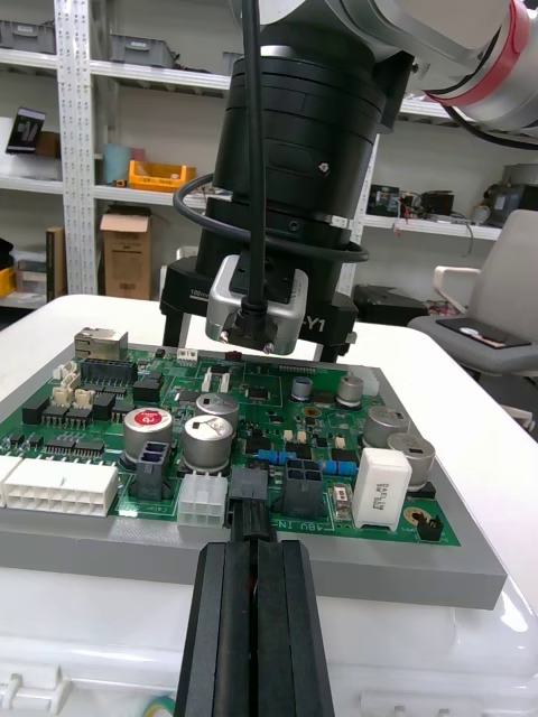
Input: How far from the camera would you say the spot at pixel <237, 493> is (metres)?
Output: 0.136
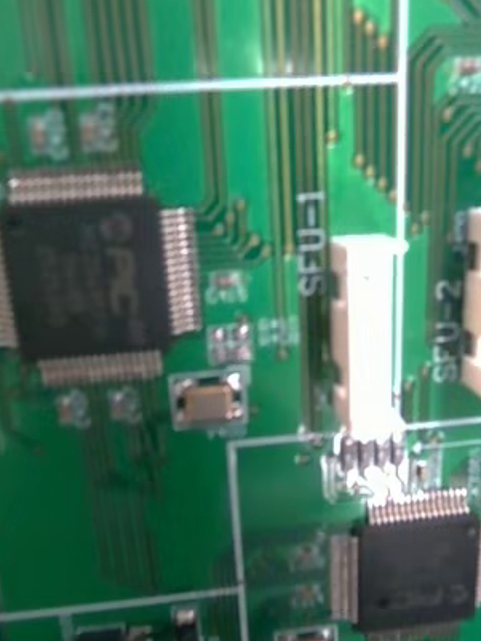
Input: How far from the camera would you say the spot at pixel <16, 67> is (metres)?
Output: 0.038
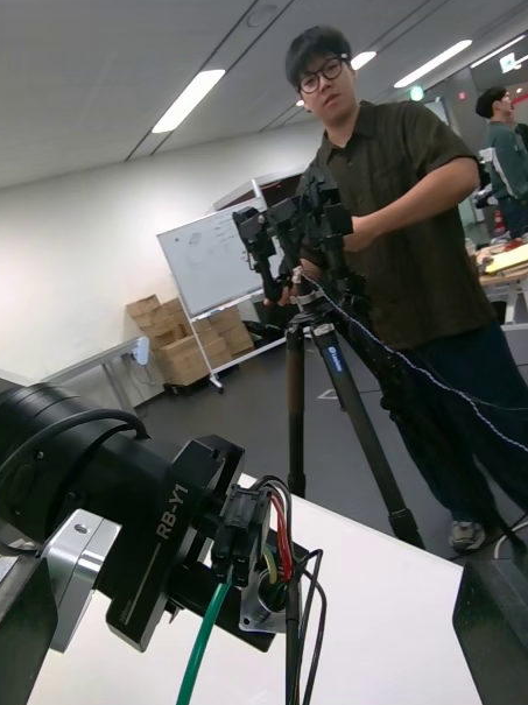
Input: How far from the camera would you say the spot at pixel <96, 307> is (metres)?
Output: 5.273
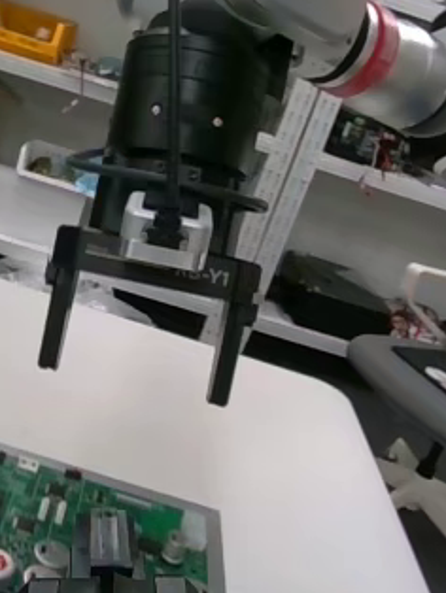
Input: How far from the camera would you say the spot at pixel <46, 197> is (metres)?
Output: 2.571
